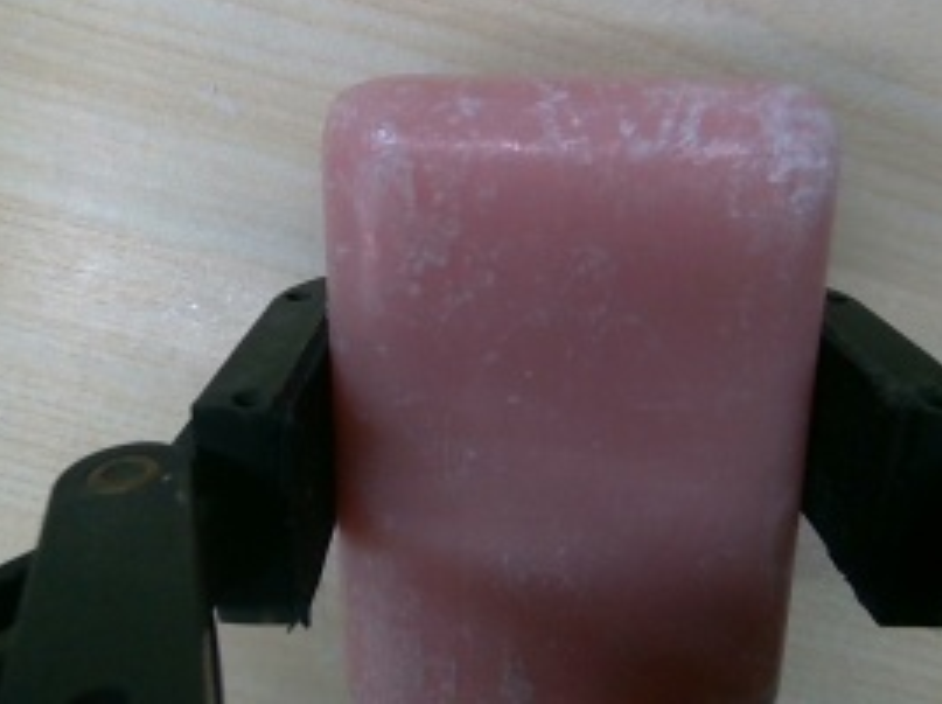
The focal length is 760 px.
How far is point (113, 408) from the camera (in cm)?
12.2
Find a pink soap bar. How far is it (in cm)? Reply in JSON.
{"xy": [579, 222], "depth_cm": 7.0}
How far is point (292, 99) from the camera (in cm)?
11.0
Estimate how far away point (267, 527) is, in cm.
7.1
